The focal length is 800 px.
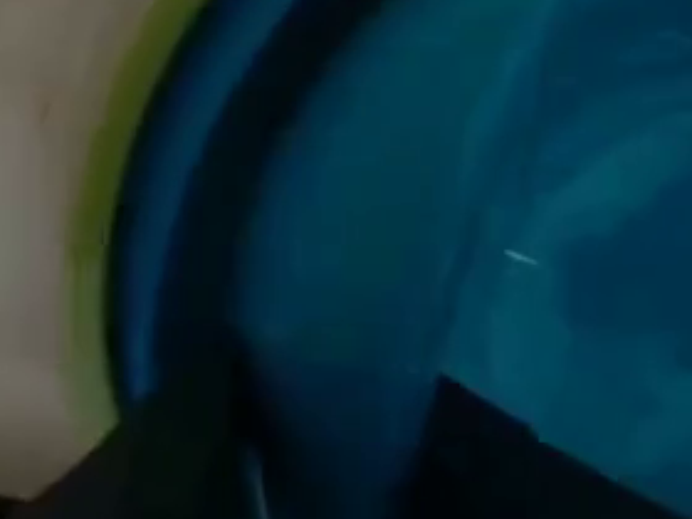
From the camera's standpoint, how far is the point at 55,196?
0.193m

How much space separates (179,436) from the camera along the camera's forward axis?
70 millimetres

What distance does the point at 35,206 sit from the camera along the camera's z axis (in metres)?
0.192

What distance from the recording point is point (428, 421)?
77mm

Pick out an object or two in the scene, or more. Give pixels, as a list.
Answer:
- large lime-green bowl (92, 265)
- teal-blue bowl (201, 142)
- light blue bowl (619, 216)

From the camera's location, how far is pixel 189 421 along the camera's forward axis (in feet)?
0.240

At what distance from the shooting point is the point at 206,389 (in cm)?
8.1

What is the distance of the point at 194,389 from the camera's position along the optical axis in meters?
0.081

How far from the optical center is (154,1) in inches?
7.24
